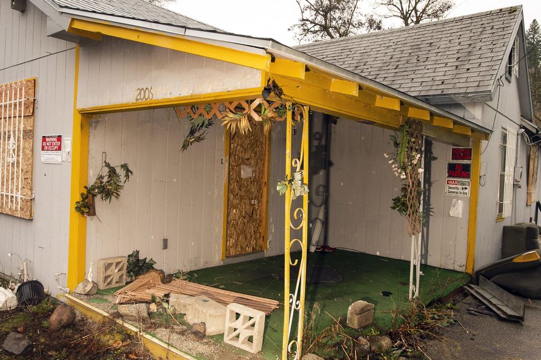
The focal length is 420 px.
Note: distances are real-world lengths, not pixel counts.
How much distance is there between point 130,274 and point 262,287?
66.8 inches

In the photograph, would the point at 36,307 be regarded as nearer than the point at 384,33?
Yes

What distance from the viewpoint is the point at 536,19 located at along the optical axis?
4500 centimetres

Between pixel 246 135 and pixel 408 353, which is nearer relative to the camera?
pixel 408 353

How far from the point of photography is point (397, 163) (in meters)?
5.49

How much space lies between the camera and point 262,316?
3555mm

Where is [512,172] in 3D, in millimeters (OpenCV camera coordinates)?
(5185, -157, 9341)

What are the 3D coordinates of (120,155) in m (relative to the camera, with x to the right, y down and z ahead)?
(-1.87, -0.31, 5.10)

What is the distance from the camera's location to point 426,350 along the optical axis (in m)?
4.45

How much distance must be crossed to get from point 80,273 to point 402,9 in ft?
63.5

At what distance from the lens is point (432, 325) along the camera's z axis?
16.9 feet

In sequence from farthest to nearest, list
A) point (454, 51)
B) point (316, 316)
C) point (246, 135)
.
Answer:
point (454, 51) → point (246, 135) → point (316, 316)

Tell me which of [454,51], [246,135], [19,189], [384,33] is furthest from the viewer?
[384,33]

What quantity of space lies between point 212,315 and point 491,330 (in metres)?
3.54

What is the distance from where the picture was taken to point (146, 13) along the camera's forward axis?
640 cm

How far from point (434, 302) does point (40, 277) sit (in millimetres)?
5200

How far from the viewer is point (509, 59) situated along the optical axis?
878 cm

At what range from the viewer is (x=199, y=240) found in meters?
6.24

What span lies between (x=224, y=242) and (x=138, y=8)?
398cm

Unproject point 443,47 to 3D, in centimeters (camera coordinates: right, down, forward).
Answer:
(347, -268, 867)

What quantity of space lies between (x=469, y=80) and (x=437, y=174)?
1.67m

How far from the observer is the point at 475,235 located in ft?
23.1

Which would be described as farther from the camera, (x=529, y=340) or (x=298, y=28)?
(x=298, y=28)
